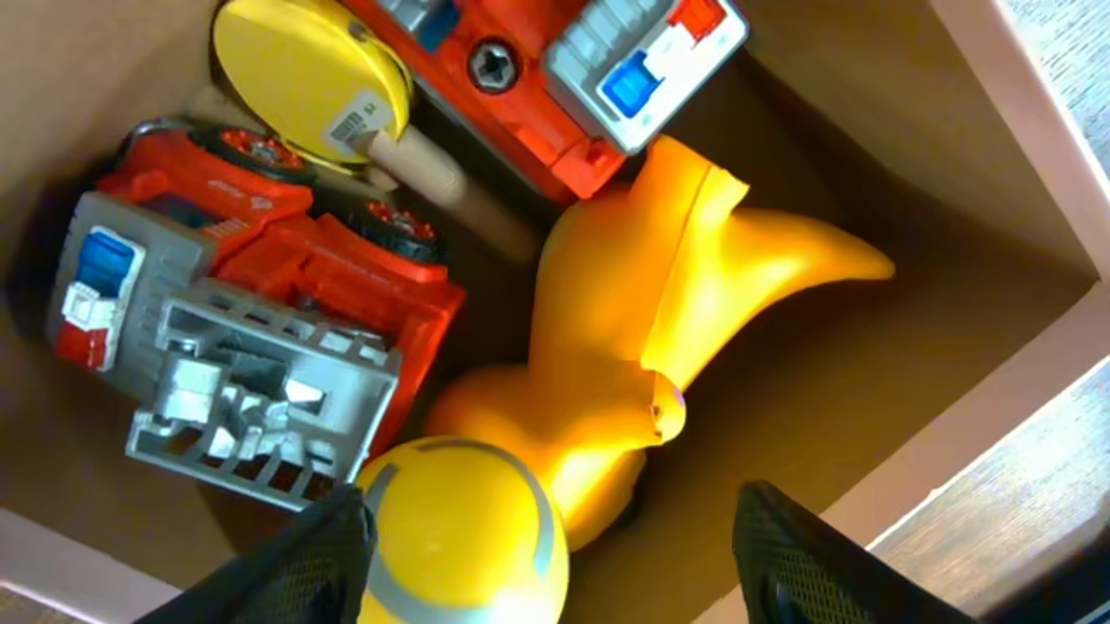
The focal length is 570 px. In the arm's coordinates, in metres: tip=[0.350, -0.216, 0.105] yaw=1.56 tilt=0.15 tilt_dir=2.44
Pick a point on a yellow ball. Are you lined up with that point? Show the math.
Yellow ball: pixel (469, 564)
Where the gripper would land: (531, 359)
Error right in the image ≈ -0.016 m
Error up in the image ≈ -0.021 m
Image right, in the arm's axes = (cos(yaw), sin(yaw)) = (cos(1.56), sin(1.56)) = (0.011, 1.000)
Image up, in the arm's axes = (-sin(yaw), cos(yaw)) = (-1.000, 0.011)
Move = error right · image right + error up · image up = -0.016 · (0.011, 1.000) + (-0.021) · (-1.000, 0.011) = (0.021, -0.016) m
Target = tip + move = (0.350, -0.216) + (0.021, -0.016) = (0.371, -0.232) m
Distance to move = √(0.021² + (-0.016)²) = 0.026 m
Lined up (within 0.02 m)? 0.026 ≥ 0.02, so no
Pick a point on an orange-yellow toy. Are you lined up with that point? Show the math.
Orange-yellow toy: pixel (665, 266)
Where the gripper would land: (531, 359)
Error right in the image ≈ 0.032 m
Error up in the image ≈ 0.028 m
Image right, in the arm's axes = (cos(yaw), sin(yaw)) = (cos(1.56), sin(1.56)) = (0.011, 1.000)
Image up, in the arm's axes = (-sin(yaw), cos(yaw)) = (-1.000, 0.011)
Move = error right · image right + error up · image up = 0.032 · (0.011, 1.000) + 0.028 · (-1.000, 0.011) = (-0.028, 0.032) m
Target = tip + move = (0.350, -0.216) + (-0.028, 0.032) = (0.322, -0.184) m
Distance to move = √((-0.028)² + 0.032²) = 0.043 m
Lined up (within 0.02 m)? 0.043 ≥ 0.02, so no
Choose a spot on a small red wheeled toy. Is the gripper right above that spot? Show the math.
Small red wheeled toy: pixel (255, 305)
Where the gripper would land: (531, 359)
Error right in the image ≈ -0.057 m
Error up in the image ≈ 0.026 m
Image right, in the arm's axes = (cos(yaw), sin(yaw)) = (cos(1.56), sin(1.56)) = (0.011, 1.000)
Image up, in the arm's axes = (-sin(yaw), cos(yaw)) = (-1.000, 0.011)
Move = error right · image right + error up · image up = -0.057 · (0.011, 1.000) + 0.026 · (-1.000, 0.011) = (-0.027, -0.057) m
Target = tip + move = (0.350, -0.216) + (-0.027, -0.057) = (0.323, -0.273) m
Distance to move = √((-0.027)² + (-0.057)²) = 0.063 m
Lined up (within 0.02 m)? 0.063 ≥ 0.02, so no
